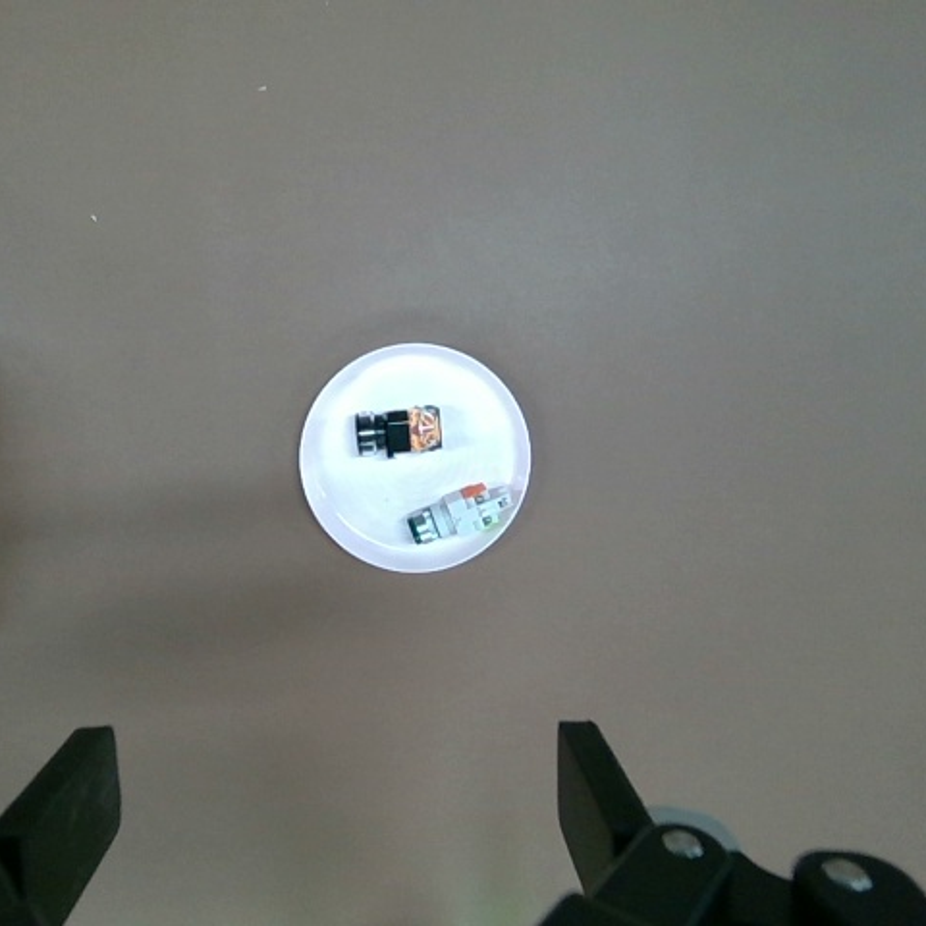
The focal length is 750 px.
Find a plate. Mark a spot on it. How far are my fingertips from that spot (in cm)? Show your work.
Where the fingertips would meet: at (337, 737), depth ~ 16.4 cm
Plate: at (363, 496), depth ~ 61.6 cm
Forward = object depth - fingertip depth = 61.6 - 16.4 = 45.2 cm
Right of the fingertips ~ -0.8 cm
Down from the fingertips ~ -3.4 cm
Straight-line distance = sqrt(forward**2 + right**2 + down**2) = sqrt(45.2**2 + (-0.8)**2 + (-3.4)**2) = 45.3 cm
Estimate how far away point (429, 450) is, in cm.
61.1
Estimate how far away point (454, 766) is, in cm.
64.9
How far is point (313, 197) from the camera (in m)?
0.588
